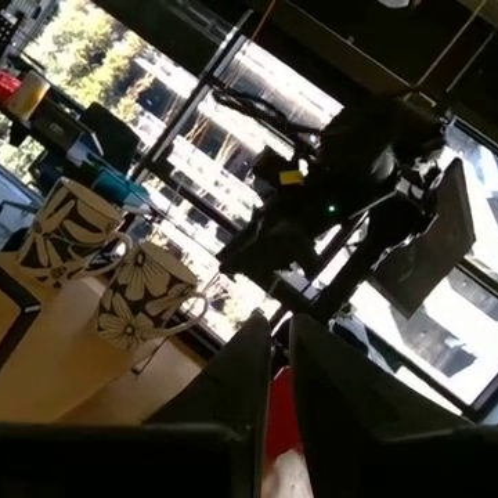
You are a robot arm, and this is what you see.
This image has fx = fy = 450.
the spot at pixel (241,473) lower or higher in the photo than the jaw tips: lower
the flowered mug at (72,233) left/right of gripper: left
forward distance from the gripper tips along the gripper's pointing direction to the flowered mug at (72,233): 361 millimetres
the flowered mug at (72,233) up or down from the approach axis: down
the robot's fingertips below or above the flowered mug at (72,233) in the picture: below
